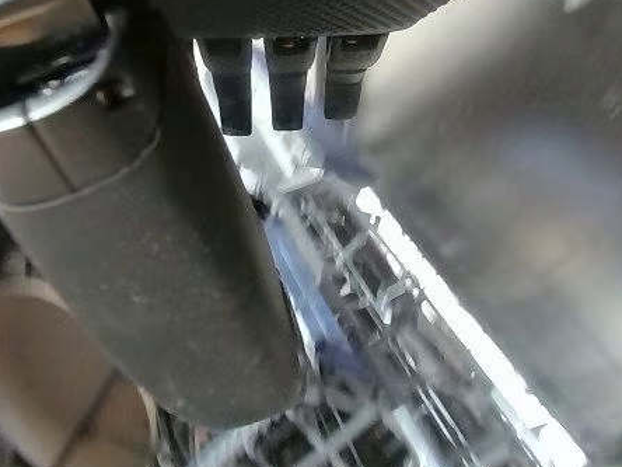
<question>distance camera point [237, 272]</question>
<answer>Looks like 7.5 centimetres.</answer>
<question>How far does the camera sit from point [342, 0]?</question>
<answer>About 6.1 centimetres from the camera.</answer>
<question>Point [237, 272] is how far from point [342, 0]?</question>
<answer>That's roughly 4.7 centimetres.</answer>
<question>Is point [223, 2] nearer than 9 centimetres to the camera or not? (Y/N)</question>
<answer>Y.</answer>
